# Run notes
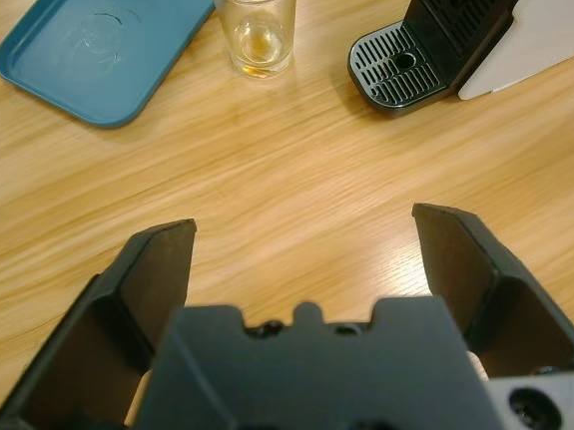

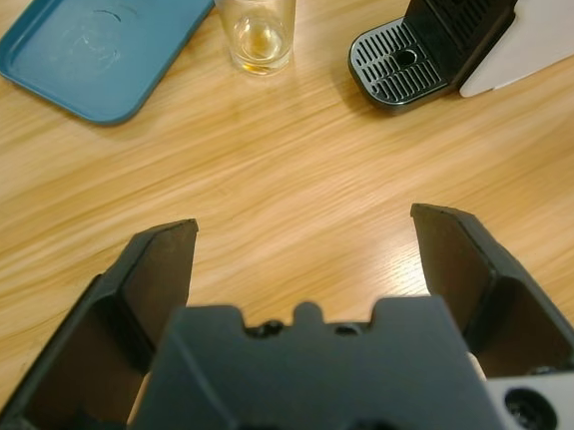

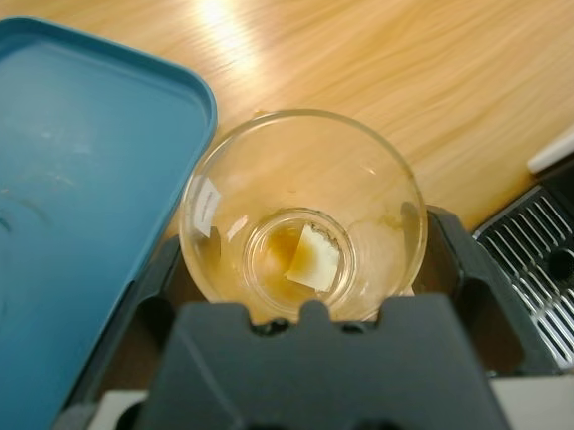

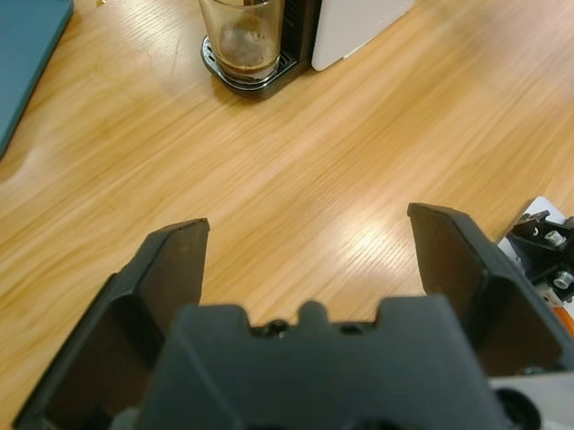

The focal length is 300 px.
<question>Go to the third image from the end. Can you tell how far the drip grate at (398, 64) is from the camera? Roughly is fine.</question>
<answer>Depth: 293 mm.</answer>
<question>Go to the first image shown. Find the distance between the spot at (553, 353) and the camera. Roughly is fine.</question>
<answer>The depth is 58 mm.</answer>
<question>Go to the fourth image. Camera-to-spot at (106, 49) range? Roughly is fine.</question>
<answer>343 mm.</answer>
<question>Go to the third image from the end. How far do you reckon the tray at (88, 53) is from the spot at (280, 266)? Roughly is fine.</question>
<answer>I'd say 292 mm.</answer>
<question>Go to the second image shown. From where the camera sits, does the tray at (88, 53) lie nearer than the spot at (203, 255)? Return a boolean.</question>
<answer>false</answer>
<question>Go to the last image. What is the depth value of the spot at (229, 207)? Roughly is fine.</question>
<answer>About 301 mm from the camera.</answer>
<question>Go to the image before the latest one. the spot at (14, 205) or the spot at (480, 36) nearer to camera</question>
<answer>The spot at (14, 205), it seems.</answer>
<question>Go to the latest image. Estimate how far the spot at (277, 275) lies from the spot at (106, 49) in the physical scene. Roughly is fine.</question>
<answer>~307 mm</answer>
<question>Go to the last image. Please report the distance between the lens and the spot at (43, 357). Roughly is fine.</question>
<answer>Close to 248 mm.</answer>
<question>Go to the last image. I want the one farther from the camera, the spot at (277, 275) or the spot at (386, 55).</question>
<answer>That would be the spot at (386, 55).</answer>
